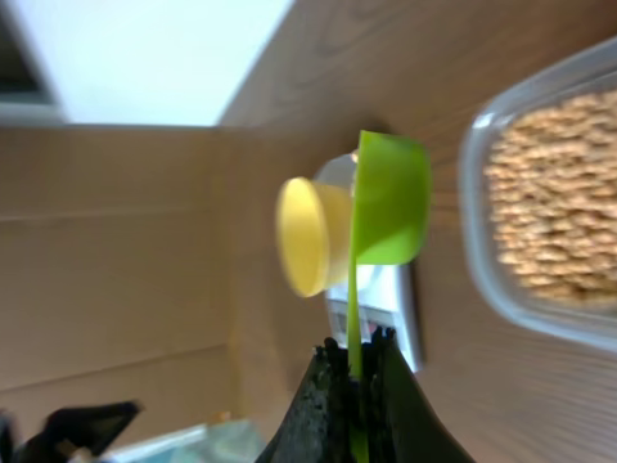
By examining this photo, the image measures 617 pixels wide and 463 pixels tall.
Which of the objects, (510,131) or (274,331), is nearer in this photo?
(510,131)

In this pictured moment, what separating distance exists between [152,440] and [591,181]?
1.203 metres

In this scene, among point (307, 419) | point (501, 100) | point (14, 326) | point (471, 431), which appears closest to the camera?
point (307, 419)

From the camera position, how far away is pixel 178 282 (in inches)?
44.76

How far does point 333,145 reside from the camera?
52.6 centimetres

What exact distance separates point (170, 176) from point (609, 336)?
1108 mm

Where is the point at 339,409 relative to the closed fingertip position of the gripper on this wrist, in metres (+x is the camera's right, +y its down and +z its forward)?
(-0.003, -0.006, -0.028)

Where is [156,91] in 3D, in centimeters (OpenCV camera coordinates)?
(-32.2, -29.8, 91.7)

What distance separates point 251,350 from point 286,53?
0.677 meters

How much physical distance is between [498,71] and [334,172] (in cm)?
19.4

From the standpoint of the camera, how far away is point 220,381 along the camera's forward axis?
116.9 centimetres

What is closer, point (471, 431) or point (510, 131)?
point (510, 131)

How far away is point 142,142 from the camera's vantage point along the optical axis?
1.110 meters

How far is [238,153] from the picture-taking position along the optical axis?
3.180 ft

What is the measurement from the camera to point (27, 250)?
1016 mm

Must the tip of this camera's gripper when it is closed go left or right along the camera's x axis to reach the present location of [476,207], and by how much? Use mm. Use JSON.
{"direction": "right", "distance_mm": 83}

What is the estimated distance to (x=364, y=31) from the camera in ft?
1.432

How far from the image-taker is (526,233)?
203 mm

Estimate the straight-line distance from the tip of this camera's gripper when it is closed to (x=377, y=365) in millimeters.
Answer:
20

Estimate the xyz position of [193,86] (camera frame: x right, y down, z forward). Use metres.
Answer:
(-0.242, -0.308, 0.907)

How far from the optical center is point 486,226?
0.712ft

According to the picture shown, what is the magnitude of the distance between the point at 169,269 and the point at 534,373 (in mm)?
1000

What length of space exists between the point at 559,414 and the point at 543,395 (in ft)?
0.048

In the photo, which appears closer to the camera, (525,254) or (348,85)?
(525,254)

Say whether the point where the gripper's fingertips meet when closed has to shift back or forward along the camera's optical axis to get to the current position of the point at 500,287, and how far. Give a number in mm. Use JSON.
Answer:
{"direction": "forward", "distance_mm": 112}

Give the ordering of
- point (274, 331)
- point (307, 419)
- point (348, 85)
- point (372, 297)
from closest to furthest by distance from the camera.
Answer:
point (307, 419) < point (372, 297) < point (348, 85) < point (274, 331)

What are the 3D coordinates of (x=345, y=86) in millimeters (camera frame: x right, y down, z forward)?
(44, -169, 485)
